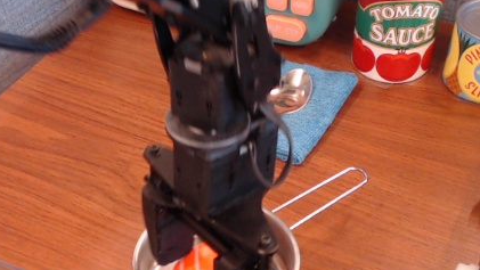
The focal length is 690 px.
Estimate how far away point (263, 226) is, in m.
0.334
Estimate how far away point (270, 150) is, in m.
0.345
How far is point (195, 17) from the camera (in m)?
0.248
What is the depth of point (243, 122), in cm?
32.1
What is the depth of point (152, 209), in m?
0.375
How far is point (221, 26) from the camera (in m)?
0.267
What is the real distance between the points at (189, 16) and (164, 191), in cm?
14.9
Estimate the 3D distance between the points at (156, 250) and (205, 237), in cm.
4.7
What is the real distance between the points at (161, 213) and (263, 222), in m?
0.070
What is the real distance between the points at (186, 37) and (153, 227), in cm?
11.4
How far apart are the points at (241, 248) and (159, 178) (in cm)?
6.9
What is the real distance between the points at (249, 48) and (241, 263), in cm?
10.6
